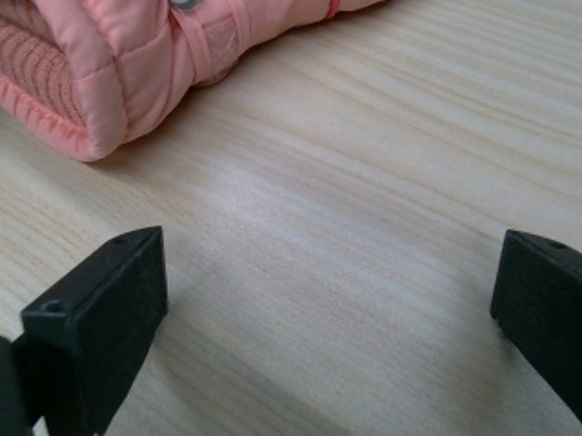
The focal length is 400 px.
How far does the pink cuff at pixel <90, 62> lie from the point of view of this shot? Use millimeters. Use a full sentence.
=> From where the picture was taken, the pink cuff at pixel <90, 62> is about 87 mm away.
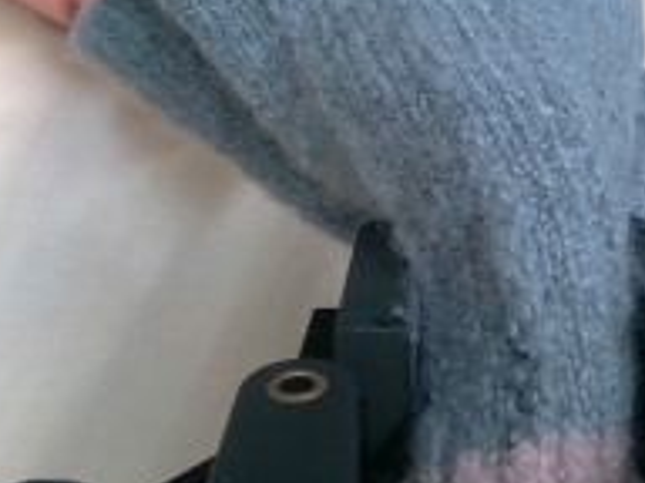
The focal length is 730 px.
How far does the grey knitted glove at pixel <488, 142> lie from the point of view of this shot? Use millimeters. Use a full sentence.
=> From where the picture was taken, the grey knitted glove at pixel <488, 142> is about 86 mm away.
